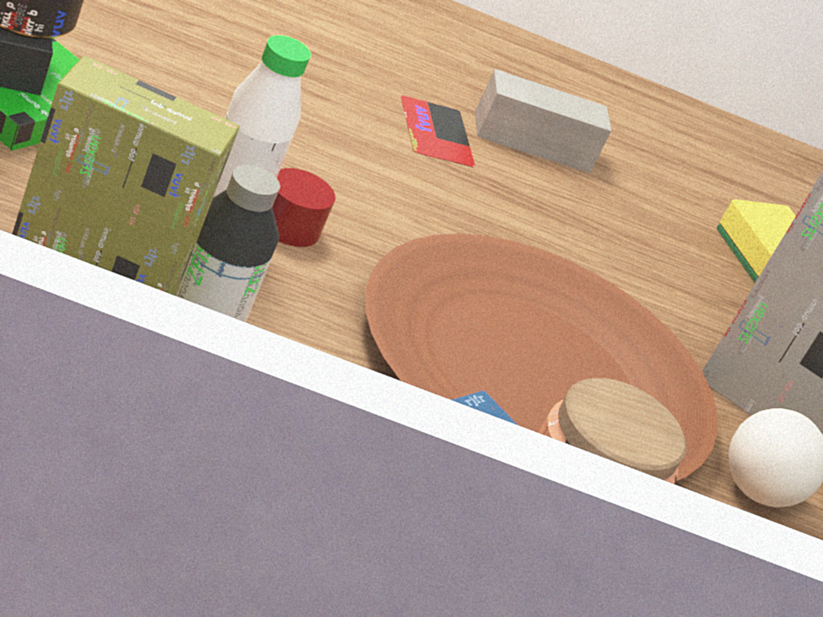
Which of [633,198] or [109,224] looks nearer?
[109,224]

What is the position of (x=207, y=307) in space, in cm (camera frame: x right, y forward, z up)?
(-12.7, 113.9, 0.1)

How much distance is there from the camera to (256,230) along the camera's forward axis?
111.7 centimetres

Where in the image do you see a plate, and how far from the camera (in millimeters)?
(526, 332), 1305 millimeters

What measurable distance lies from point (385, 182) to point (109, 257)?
381 mm

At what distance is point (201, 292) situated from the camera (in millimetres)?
1135

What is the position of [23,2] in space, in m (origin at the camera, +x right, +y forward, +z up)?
(-0.263, 1.239, 0.207)

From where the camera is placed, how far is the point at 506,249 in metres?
1.359

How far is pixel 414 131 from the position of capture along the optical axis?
4.862 ft

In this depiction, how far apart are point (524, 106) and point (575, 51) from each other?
0.785 feet

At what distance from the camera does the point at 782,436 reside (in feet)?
3.987

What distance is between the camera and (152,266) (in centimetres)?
106.1

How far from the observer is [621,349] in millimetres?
1329

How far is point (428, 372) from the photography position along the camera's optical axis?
47.74 inches

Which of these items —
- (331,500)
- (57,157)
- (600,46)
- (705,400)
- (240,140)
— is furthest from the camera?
(600,46)

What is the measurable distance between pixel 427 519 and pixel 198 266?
0.584 metres

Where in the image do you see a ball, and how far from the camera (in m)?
[777,458], 1.212 m

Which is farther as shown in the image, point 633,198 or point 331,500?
point 633,198

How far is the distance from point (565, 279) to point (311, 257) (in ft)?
0.656
